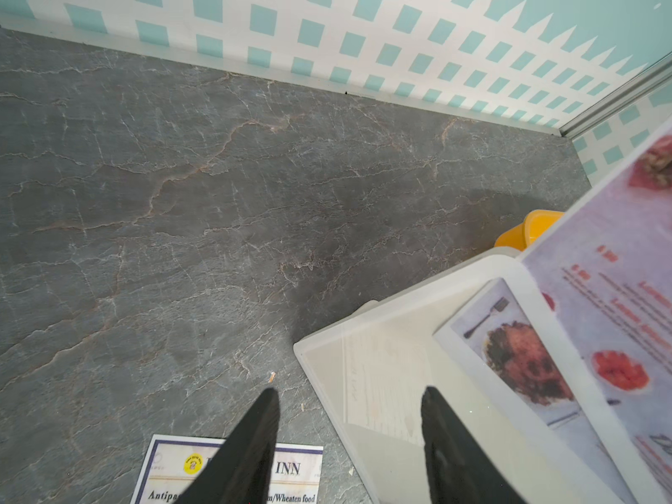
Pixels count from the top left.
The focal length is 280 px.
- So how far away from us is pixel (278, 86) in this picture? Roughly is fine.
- 37 cm
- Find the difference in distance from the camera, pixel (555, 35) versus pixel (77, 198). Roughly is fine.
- 17 cm
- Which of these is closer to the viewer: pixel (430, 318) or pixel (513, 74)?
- Pixel (430, 318)
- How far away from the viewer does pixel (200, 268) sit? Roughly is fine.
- 27 cm
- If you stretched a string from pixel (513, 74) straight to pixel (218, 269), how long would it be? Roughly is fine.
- 57 cm
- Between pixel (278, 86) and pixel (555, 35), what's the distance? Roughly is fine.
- 44 cm
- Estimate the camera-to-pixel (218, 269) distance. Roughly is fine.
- 28 cm
